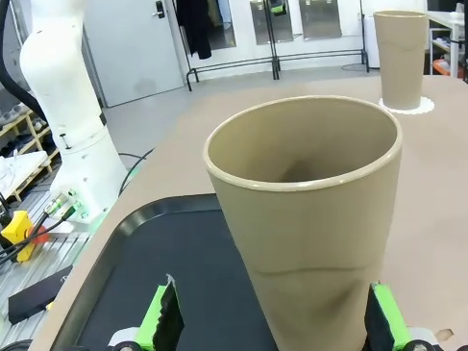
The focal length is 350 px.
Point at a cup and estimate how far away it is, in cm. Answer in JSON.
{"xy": [302, 168], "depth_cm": 19.5}
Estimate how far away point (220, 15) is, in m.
3.406
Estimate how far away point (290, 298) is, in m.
0.156
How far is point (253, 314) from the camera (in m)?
0.258
